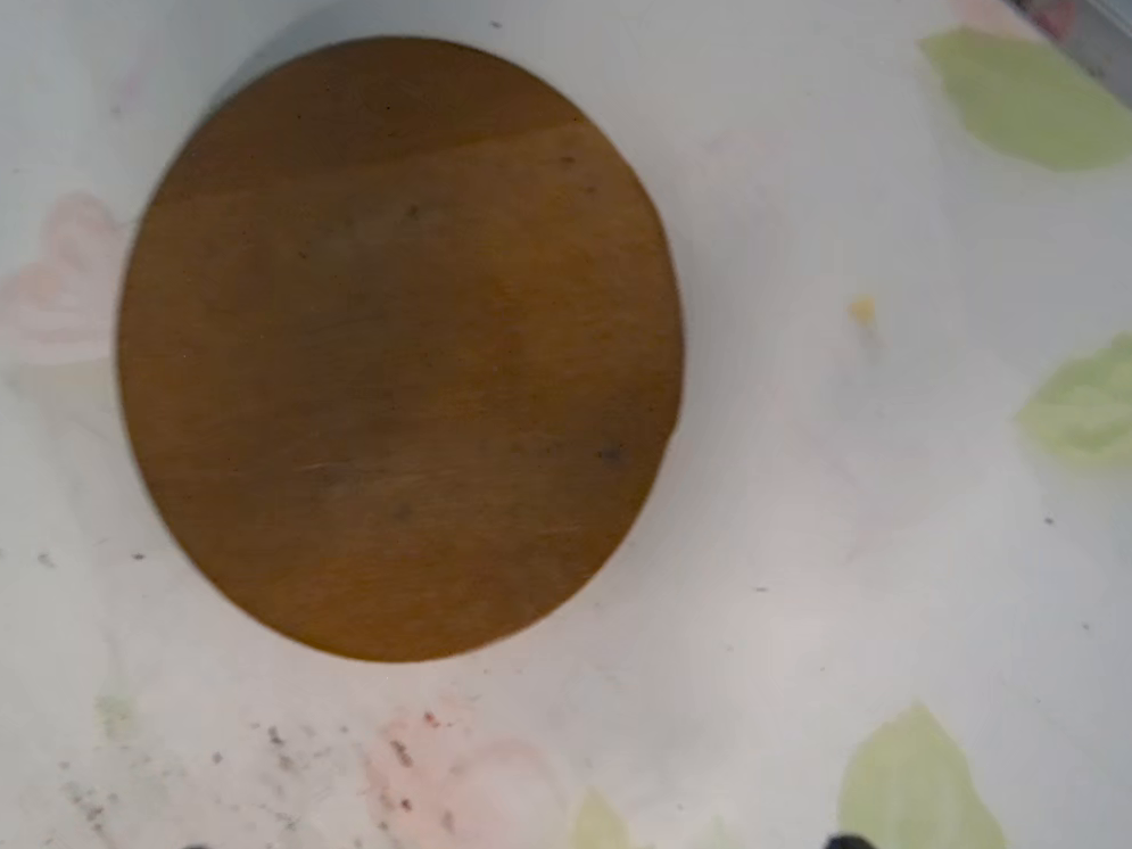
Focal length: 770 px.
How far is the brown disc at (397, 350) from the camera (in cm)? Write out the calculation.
Real span ~ 11.1 cm
Opposite edges: (291, 636), (504, 62)
Span in the image = sqrt((504 - 291)**2 + (636 - 62)**2) = 612 px
Depth = focal length * real span / span in the image = 770 * 11.1 / 612 = 14.0 cm
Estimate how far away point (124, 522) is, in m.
0.171
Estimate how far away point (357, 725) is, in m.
0.164
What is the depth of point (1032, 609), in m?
0.142
